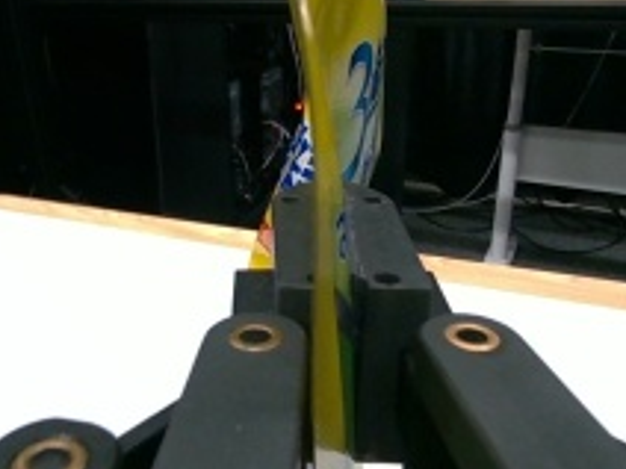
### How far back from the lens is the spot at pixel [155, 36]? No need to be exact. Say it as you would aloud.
one hundred thirty-one centimetres

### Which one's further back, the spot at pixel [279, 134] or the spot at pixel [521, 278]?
the spot at pixel [279, 134]

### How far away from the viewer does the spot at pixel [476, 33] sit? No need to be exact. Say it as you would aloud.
one hundred eighty-seven centimetres

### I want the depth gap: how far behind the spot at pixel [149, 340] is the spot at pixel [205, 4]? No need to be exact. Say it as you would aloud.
seventy-eight centimetres

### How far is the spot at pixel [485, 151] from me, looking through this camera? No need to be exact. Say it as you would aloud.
one hundred ninety-eight centimetres

